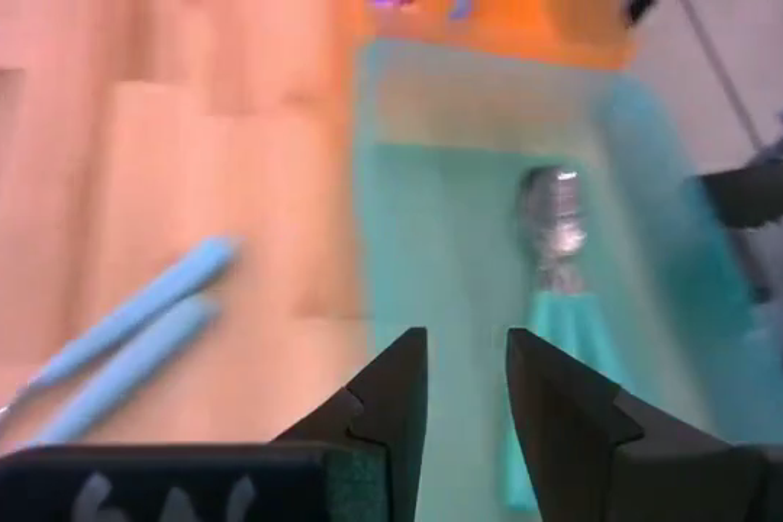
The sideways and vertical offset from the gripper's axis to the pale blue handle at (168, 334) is 0.119 m left and 0.039 m down.
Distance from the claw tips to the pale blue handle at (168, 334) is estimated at 0.148 m.
